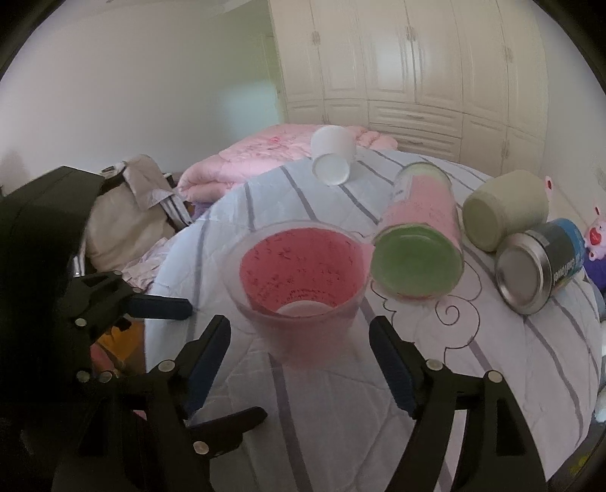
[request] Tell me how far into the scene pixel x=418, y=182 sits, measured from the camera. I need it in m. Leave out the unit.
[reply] 0.163
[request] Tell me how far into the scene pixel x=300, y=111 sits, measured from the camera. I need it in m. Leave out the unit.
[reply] 1.882
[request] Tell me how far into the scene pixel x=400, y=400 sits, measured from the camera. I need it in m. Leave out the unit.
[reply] 0.070
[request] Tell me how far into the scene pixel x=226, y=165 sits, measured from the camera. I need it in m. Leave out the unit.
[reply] 0.987
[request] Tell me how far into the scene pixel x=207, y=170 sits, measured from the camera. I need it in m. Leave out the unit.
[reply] 1.036
